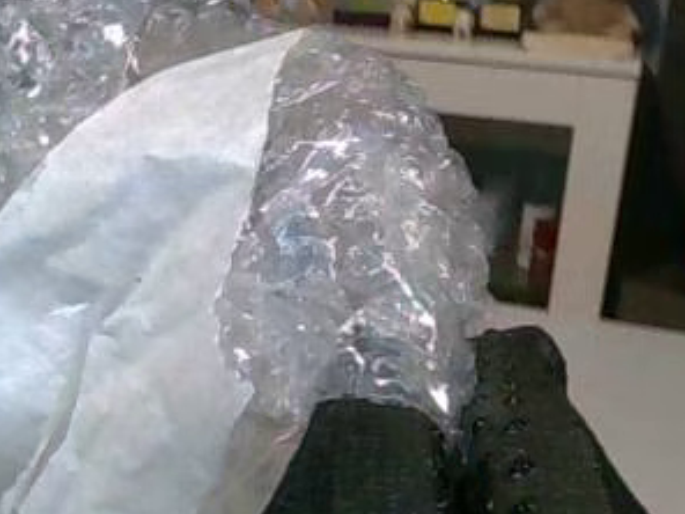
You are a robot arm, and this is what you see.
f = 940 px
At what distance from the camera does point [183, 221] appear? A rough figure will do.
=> 11 cm.
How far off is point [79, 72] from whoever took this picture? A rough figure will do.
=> 13 cm.
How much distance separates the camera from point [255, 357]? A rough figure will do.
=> 10 cm.
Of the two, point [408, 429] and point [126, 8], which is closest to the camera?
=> Point [408, 429].
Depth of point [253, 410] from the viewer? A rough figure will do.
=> 10 cm.
